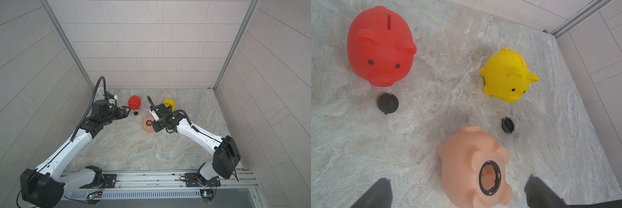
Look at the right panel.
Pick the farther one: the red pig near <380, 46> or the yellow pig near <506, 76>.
the yellow pig
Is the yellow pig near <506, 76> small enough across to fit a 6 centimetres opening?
no
